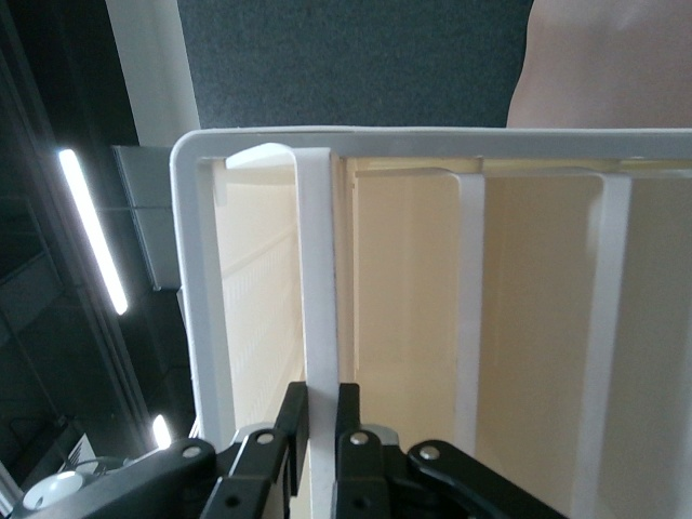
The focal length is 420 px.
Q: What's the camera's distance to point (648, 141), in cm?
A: 18.0
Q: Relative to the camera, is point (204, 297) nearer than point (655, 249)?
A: Yep.
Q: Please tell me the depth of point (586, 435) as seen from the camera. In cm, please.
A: 22.2
